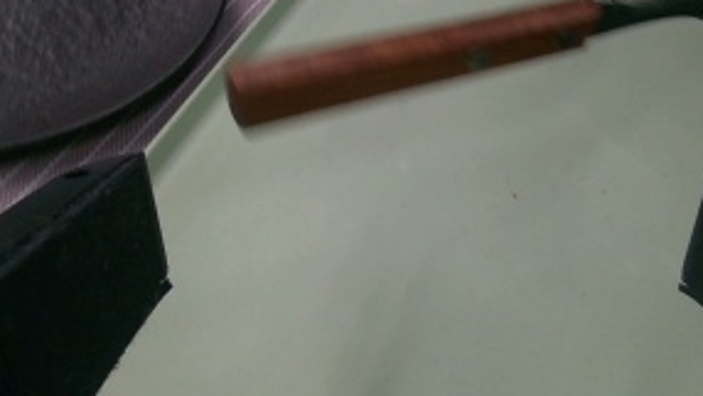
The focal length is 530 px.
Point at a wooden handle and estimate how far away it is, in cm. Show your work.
Pixel: (288, 84)
Edges: (411, 32), (420, 81)
Apparent size = √((420 − 411)² + (81 − 32)²) = 50 px
Physical size ≈ 1.1 cm
Distance = focal length × physical size ÷ apparent size = 530 × 1.1 ÷ 50 = 11.7 cm
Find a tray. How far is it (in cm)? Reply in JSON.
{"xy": [426, 350], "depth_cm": 20.3}
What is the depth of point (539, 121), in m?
0.264
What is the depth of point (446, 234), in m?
0.229
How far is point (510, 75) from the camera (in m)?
0.279
